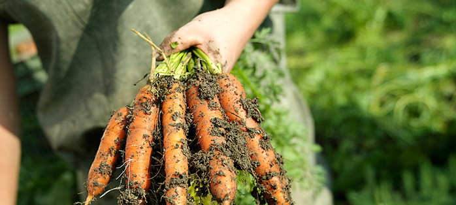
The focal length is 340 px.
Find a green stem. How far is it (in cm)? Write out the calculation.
Location: (208, 61)
Opposite edges: (193, 47), (220, 73)
Span in pixels = sqrt((220 - 193)^2 + (73 - 47)^2) = 37 px
Actual span ≈ 5.1 cm
Distance from the camera = focal length * actual span / span in pixels = 340 * 5.1 / 37 = 46.9 cm
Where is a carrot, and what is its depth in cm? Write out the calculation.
Location: (142, 138)
Opposite edges: (138, 196), (148, 83)
Span in pixels = sqrt((148 - 138)^2 + (196 - 83)^2) = 113 px
Actual span ≈ 14.8 cm
Distance from the camera = focal length * actual span / span in pixels = 340 * 14.8 / 113 = 44.5 cm
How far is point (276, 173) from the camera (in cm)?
46.5
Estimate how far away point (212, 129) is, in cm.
44.2
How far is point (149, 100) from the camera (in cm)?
45.9
